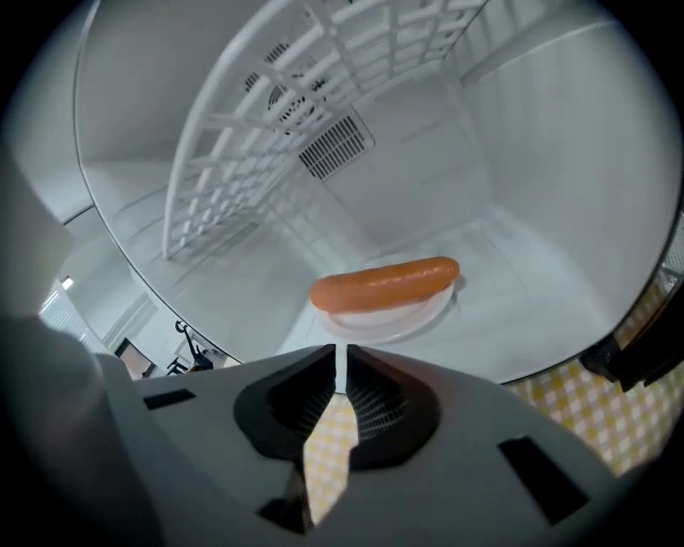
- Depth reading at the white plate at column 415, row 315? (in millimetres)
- 146 mm.
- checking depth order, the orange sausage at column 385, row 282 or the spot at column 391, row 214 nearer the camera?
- The orange sausage at column 385, row 282.
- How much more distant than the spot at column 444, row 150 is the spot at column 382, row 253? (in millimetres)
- 100 mm.
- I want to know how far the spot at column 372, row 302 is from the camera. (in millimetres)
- 167 mm.
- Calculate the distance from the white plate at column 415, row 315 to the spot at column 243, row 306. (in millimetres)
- 206 mm.
